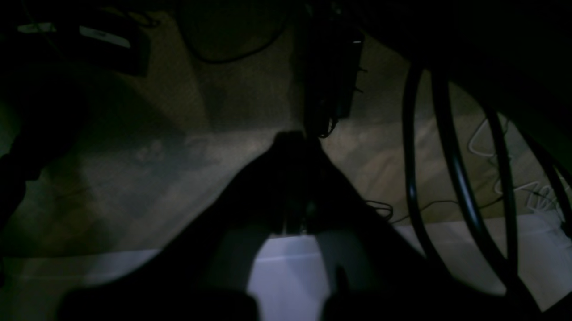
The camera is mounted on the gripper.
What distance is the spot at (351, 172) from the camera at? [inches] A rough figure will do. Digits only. 35
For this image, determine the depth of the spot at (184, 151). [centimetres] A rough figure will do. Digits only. 75
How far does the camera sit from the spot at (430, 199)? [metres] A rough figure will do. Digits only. 1.10
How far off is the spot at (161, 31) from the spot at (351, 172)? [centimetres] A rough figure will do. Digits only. 69
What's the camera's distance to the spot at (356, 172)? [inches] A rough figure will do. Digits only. 35
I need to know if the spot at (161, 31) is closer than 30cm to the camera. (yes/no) no
